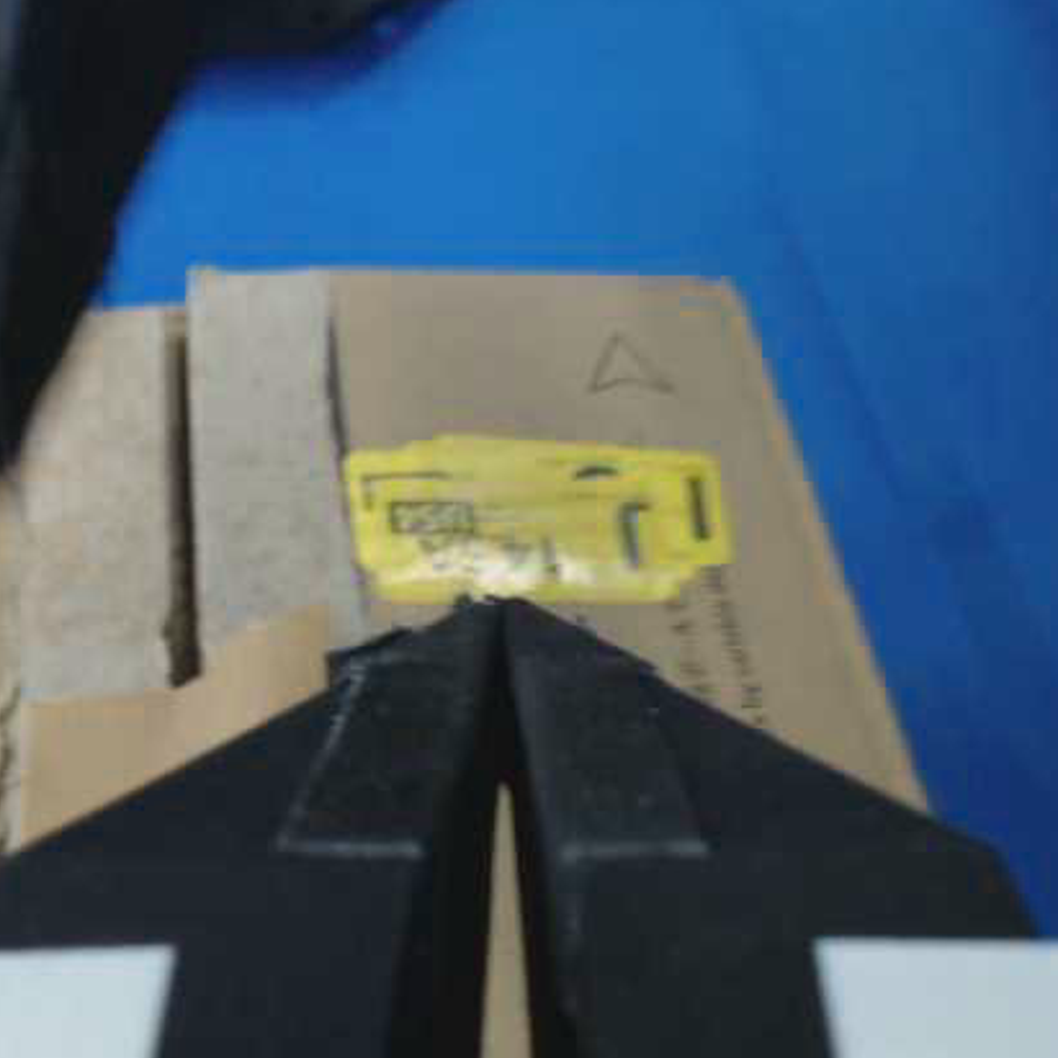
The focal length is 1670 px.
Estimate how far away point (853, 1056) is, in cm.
7.9
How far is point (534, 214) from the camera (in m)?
0.498
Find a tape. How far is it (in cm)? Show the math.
Pixel: (454, 513)
Endpoints: (351, 520), (727, 516)
Size in the image = √((727 − 351)² + (520 − 516)²) = 376 px
Real size ≈ 6.2 cm
Distance = focal length × real size ÷ size in the image = 1670 × 6.2 ÷ 376 = 27.5 cm
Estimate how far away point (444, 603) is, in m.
0.255
